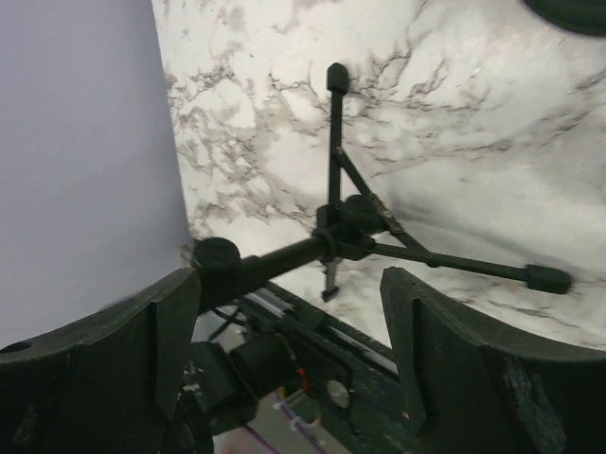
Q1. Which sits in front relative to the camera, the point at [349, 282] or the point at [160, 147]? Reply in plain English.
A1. The point at [349, 282] is closer to the camera.

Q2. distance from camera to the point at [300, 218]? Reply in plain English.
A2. About 0.356 m from the camera.

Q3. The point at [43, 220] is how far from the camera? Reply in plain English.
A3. About 0.495 m.

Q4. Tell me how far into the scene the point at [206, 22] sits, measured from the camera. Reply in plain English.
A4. 0.390 m.

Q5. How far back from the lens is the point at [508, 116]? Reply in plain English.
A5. The point at [508, 116] sits about 0.194 m away.

